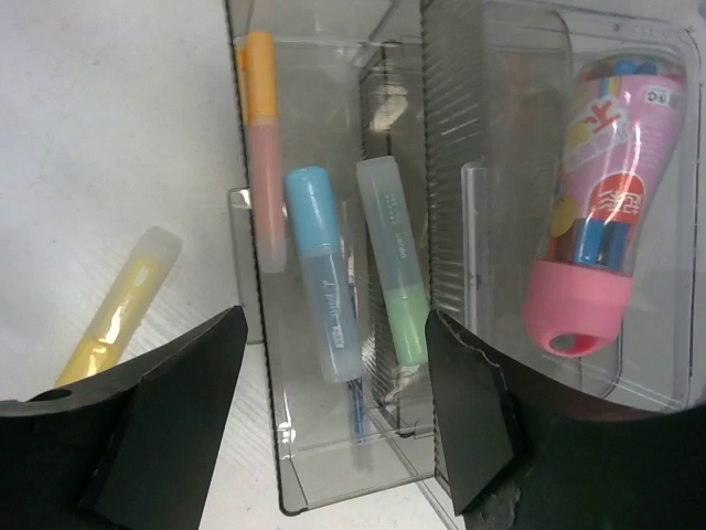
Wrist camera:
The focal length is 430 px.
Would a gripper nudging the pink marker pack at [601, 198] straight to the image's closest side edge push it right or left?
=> Right
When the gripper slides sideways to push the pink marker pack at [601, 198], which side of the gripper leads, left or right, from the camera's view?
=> Right
